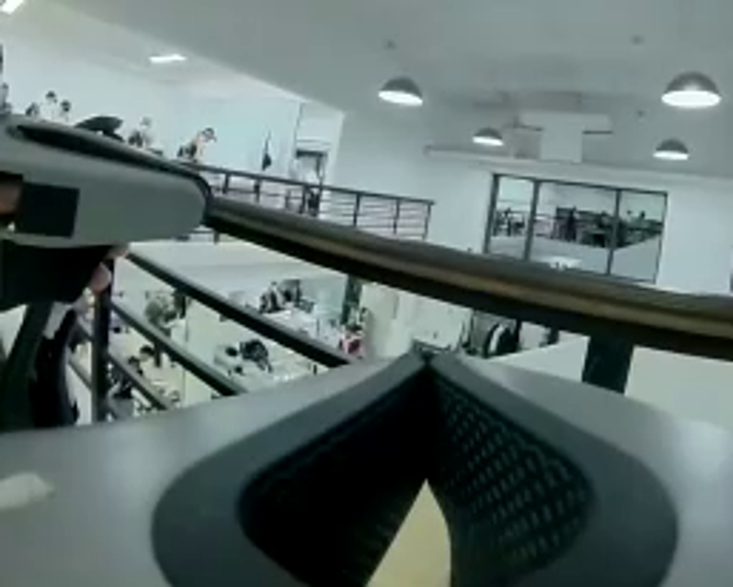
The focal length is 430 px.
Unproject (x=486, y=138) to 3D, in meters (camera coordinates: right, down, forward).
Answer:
(1.760, -2.243, 5.915)

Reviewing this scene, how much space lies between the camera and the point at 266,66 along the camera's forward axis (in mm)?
5147

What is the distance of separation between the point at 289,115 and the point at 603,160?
15.510ft

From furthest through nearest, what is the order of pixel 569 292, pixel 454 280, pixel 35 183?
1. pixel 454 280
2. pixel 569 292
3. pixel 35 183

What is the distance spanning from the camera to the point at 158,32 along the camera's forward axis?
4.117 meters

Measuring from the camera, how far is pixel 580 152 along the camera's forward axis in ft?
17.728

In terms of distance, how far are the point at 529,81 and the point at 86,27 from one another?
570.9 cm

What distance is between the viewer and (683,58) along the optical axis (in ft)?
10.967

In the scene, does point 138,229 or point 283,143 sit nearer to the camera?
point 138,229

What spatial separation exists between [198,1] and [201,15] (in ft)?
0.715

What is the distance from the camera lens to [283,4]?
405.3cm

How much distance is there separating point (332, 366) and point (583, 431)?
744 millimetres

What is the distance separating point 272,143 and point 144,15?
2572 mm

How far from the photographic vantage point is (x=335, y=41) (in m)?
4.842

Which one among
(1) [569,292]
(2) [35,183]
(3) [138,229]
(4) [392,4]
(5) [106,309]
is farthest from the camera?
(4) [392,4]

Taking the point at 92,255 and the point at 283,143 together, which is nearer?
the point at 92,255

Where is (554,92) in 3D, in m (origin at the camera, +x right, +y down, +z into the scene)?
(2.528, -2.604, 4.981)

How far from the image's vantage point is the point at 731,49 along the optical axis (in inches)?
115.52

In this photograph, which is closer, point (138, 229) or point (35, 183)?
point (35, 183)

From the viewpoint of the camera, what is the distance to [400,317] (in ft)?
23.297

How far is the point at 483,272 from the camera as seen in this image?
0.596m

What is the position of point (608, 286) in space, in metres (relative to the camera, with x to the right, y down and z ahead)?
(0.303, 0.005, 0.506)

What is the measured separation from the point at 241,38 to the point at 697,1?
507.0cm
